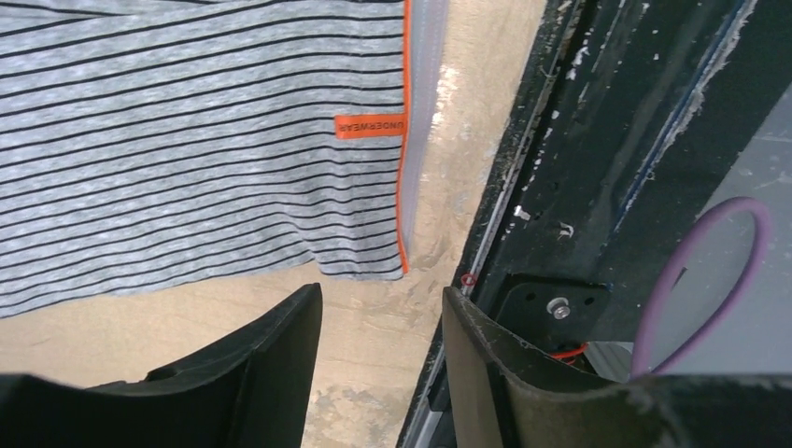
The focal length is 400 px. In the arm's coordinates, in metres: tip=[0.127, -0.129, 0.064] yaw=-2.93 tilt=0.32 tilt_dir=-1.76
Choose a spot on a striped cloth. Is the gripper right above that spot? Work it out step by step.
Striped cloth: pixel (182, 177)
Going straight down, the gripper lands at: (369, 212)
Offset right in the picture ≈ -0.082 m
Offset up in the picture ≈ 0.024 m
Picture right, in the arm's axes = (cos(yaw), sin(yaw)) = (cos(-2.93), sin(-2.93)) = (-0.978, -0.210)
Picture up, in the arm's axes = (-sin(yaw), cos(yaw)) = (0.210, -0.978)
Move = offset right * picture right + offset up * picture up = -0.082 * (-0.978, -0.210) + 0.024 * (0.210, -0.978) = (0.085, -0.006) m
Goal = tip + move = (0.127, -0.129) + (0.085, -0.006) = (0.212, -0.135) m
Length of the move = sqrt(0.085^2 + (-0.006)^2) = 0.085 m
Lined up (within 0.02 m)? 0.085 >= 0.02, so no
